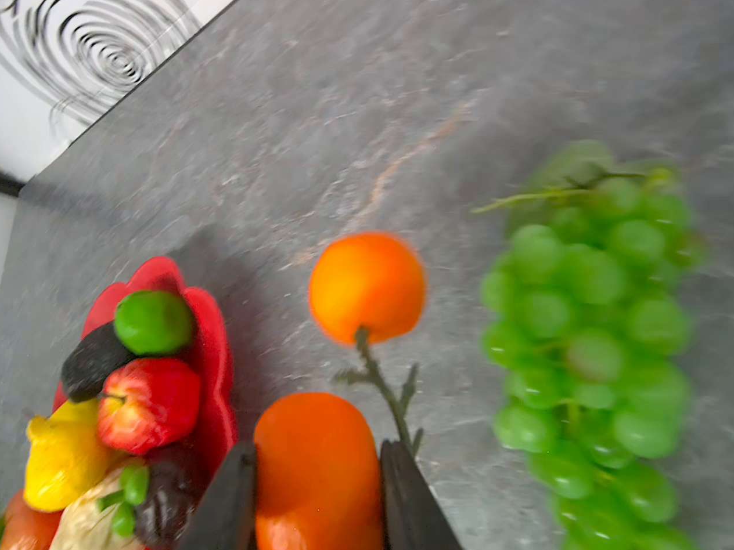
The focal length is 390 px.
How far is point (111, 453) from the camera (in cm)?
29.3
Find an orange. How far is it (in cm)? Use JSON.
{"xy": [319, 499], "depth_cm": 7.7}
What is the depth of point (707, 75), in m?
0.187
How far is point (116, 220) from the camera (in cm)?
51.0
